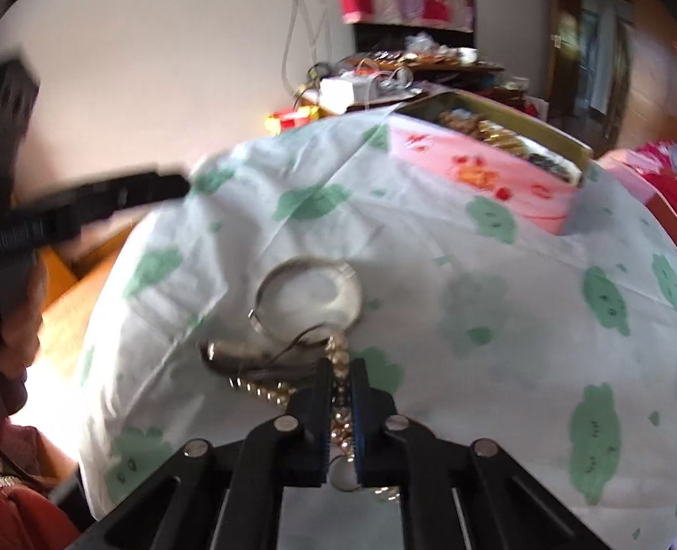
Query: The spot at pixel (233, 367): less than 0.25 metres from camera? Write 1 for yes and 0 for no.
Result: 1
Query: If I'm looking through this camera, how far away is the spot at pixel (265, 57) in metres? Number only.
Result: 1.080
Query: In the actual world, the spot at pixel (265, 57) is how far from the spot at pixel (299, 135) in metres? Number only.
Result: 1.201
Query: Estimate depth: the spot at pixel (299, 135). Answer in metres. Number only.
Result: 0.326
Query: What's the depth to the spot at pixel (494, 326) in metres? Number only.
Result: 0.146
Query: The spot at pixel (504, 136) vs the spot at pixel (478, 277): is the first one nearer the camera? Write 1 for yes and 0 for no.
Result: 0
Query: The spot at pixel (272, 51) — depth in metres? Number only.
Result: 1.073
